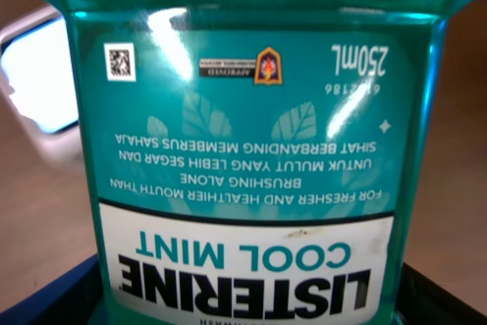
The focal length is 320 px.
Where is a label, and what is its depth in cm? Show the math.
Position in the image: (199, 274)
Edge pixels: (107, 262), (383, 274)
Size in the image = sqrt((383 - 107)^2 + (274 - 262)^2) = 276 px
Real size ≈ 5.8 cm
Distance = focal length * real size / size in the image = 320 * 5.8 / 276 = 6.7 cm
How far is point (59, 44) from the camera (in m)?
0.246
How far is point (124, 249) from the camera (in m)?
0.066
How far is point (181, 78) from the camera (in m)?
0.053
